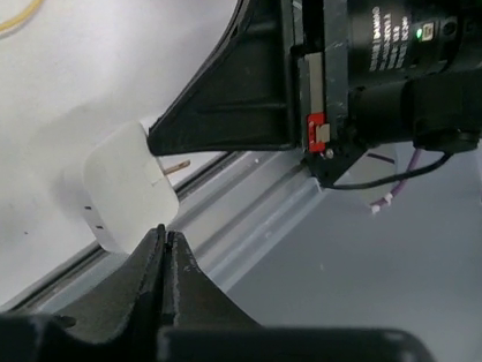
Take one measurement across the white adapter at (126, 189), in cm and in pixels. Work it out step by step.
True span ≈ 5.1 cm
Opposite edges: (82, 211), (163, 172)
Apparent span = √((163 − 82)² + (211 − 172)²) = 90 px
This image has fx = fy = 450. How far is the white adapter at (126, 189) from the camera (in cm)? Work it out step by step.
Distance = focal length × true span / apparent span = 450 × 5.1 / 90 = 25.5 cm
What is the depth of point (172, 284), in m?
0.10
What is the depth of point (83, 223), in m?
0.31
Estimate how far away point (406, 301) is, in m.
0.55
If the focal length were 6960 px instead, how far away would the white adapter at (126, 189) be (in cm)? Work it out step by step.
Distance = focal length × true span / apparent span = 6960 × 5.1 / 90 = 394.4 cm
